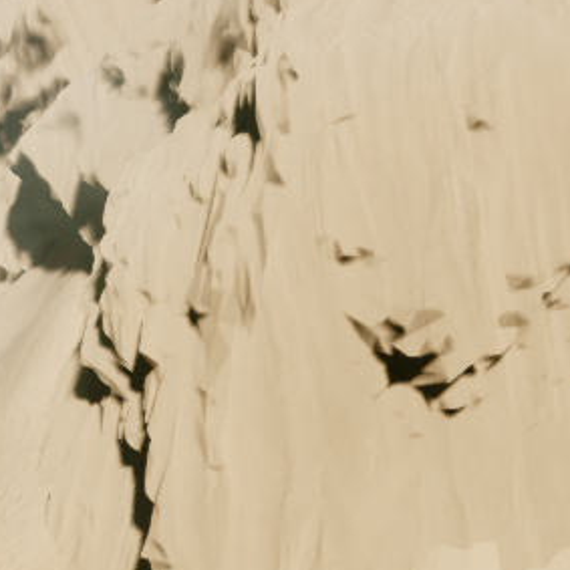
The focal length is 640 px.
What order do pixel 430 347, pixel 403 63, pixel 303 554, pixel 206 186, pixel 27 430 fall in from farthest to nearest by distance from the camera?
pixel 27 430
pixel 206 186
pixel 403 63
pixel 430 347
pixel 303 554

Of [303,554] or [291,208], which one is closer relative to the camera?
[303,554]

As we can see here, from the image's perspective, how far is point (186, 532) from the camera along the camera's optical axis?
1282 cm

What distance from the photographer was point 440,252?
13.4 metres

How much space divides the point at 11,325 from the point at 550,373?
1025 inches

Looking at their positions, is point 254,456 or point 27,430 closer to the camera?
point 254,456

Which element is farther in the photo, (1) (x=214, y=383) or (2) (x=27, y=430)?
(2) (x=27, y=430)

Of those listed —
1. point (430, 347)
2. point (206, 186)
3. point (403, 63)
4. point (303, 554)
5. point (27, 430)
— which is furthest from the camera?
point (27, 430)

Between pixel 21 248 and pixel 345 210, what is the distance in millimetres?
29269

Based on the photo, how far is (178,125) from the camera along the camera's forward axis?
74.9 feet

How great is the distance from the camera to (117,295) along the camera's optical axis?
18.2 meters

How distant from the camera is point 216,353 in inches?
575

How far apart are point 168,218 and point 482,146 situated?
29.0ft

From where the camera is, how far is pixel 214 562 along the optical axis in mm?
12672

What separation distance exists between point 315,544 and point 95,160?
755 inches

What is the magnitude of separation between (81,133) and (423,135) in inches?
844

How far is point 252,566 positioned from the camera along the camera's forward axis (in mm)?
12549

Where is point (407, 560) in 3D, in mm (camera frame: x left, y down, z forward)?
(-2522, 5644, 12676)

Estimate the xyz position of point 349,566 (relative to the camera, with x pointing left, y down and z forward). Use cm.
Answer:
(-133, 575, 1268)

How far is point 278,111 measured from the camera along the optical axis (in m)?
16.0

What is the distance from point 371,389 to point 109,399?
842 cm

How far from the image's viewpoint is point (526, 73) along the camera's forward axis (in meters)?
14.3

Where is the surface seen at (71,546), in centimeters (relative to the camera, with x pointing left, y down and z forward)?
(557, 691, 1674)
